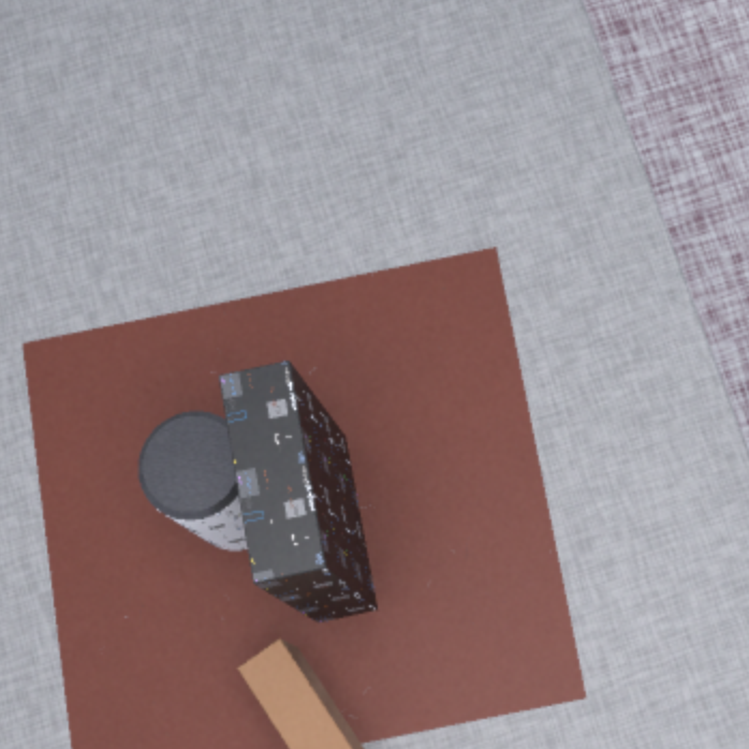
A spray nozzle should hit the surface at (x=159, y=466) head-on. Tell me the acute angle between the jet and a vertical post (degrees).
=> approx. 0 degrees
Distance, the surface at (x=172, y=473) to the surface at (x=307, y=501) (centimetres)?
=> approx. 11.9 cm
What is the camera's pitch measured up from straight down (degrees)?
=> approx. 18 degrees
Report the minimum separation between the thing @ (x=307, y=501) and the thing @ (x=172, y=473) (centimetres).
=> approx. 0.4 cm
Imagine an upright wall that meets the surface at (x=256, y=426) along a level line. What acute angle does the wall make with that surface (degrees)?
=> approx. 90 degrees
